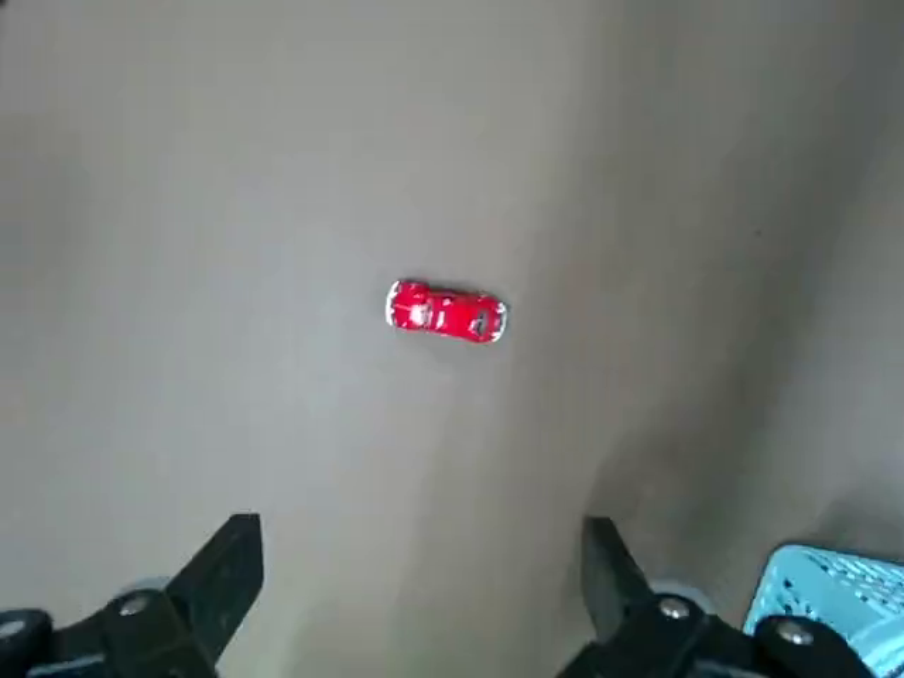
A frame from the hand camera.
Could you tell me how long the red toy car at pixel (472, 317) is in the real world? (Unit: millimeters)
121 mm.
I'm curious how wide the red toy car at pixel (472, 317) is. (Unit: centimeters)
4.2 cm.
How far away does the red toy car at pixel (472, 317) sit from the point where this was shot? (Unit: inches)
20.6 in.
